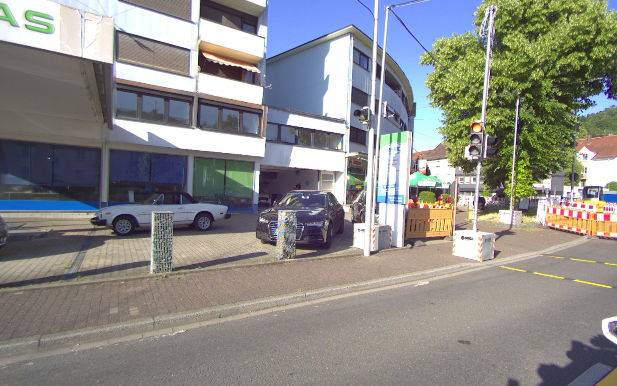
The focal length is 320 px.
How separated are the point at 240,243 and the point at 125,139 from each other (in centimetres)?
964

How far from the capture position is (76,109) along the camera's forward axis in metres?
11.6

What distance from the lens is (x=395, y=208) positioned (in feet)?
28.6

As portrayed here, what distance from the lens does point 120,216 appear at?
30.1ft

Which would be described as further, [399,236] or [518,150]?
[518,150]

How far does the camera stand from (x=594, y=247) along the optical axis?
385 inches

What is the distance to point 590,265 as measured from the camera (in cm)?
706

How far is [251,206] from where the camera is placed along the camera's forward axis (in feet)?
59.6

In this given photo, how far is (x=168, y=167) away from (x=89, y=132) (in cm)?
357

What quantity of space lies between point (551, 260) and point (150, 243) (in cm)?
904

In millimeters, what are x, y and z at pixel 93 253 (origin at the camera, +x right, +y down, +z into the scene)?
(-4512, 1160, 6554)

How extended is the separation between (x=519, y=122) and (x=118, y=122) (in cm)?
1953

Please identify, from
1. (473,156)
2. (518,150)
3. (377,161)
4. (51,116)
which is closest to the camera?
(473,156)

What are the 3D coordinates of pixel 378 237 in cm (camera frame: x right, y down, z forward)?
(174, 104, 814)

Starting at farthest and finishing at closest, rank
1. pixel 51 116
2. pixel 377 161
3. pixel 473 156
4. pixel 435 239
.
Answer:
pixel 51 116
pixel 435 239
pixel 377 161
pixel 473 156

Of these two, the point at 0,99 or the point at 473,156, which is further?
the point at 0,99

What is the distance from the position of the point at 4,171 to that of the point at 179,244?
34.4ft

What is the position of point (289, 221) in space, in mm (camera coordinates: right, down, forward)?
(-447, 517, 6545)

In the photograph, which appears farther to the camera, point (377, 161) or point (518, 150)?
point (518, 150)

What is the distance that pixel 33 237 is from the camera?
326 inches

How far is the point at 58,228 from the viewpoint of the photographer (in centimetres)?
998

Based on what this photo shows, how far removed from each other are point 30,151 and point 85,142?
1.92 m

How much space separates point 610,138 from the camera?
7195 centimetres
